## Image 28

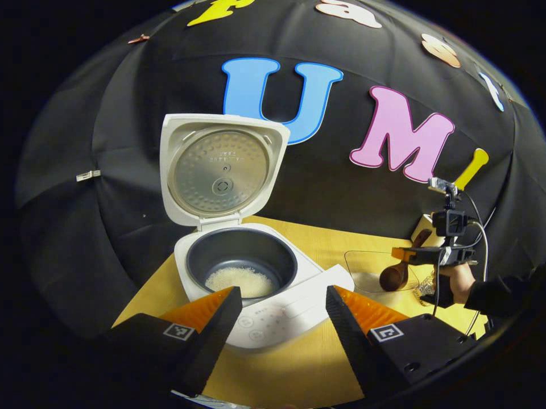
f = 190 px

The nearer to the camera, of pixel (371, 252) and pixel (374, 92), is pixel (374, 92).
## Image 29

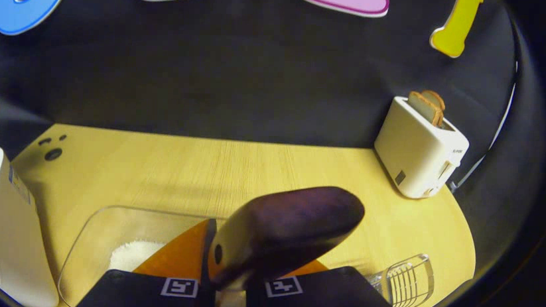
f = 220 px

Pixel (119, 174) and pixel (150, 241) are 193 mm apart.
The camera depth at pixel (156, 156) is 393 mm.
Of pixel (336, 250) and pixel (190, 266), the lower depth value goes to pixel (190, 266).
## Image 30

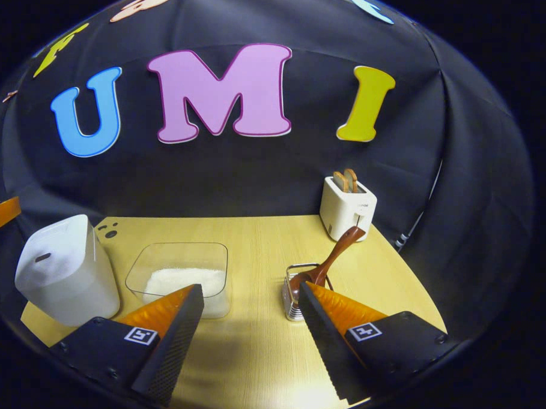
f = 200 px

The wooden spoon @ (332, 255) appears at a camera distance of 313 mm.
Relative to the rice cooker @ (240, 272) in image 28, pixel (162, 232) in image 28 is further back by 302 mm.
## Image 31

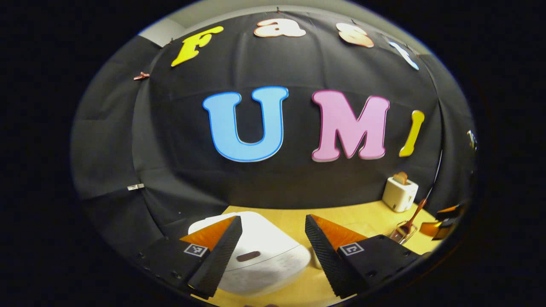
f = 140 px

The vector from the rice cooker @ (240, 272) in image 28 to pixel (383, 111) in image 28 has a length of 613 mm.
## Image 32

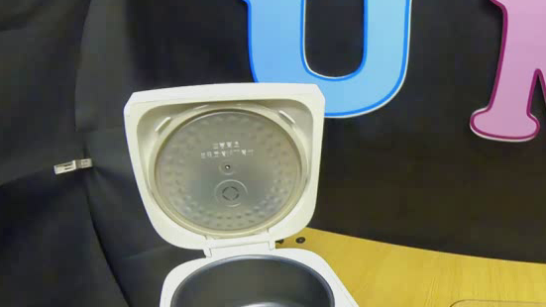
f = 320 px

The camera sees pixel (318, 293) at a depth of 369 mm.
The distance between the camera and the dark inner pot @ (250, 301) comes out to 436 mm.
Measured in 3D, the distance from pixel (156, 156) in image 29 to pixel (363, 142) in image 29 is 501 mm.
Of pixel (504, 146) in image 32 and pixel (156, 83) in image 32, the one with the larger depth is pixel (156, 83) in image 32.
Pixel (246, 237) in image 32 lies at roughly 447 mm from the camera.
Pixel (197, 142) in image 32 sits 380 mm from the camera.
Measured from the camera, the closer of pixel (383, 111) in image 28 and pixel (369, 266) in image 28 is pixel (383, 111) in image 28.
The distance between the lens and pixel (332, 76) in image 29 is 358 mm.
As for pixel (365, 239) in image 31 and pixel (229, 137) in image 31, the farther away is pixel (229, 137) in image 31.
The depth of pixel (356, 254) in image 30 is 528 mm.
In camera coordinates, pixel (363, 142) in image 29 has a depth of 530 mm.
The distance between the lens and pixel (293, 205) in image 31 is 630 mm.
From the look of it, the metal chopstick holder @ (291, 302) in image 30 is 291 mm from the camera.
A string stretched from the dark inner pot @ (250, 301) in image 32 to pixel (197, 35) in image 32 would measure 567 mm.
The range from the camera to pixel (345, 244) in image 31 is 69 mm.
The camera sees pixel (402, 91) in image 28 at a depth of 323 mm.
